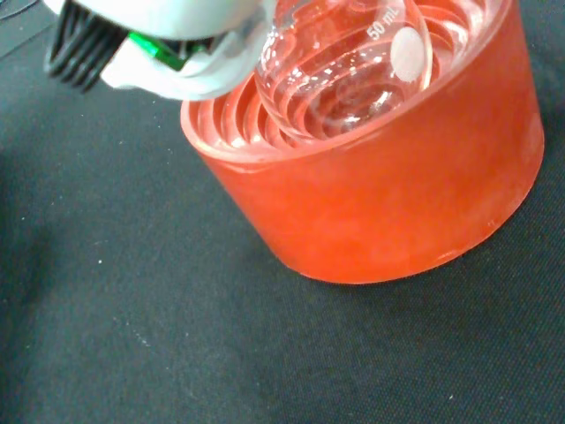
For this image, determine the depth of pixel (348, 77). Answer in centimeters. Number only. 14
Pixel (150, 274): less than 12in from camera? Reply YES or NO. YES.
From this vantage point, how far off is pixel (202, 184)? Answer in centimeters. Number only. 22
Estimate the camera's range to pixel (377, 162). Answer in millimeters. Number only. 118
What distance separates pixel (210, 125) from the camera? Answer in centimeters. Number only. 15
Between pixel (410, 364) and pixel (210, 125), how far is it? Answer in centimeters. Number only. 8
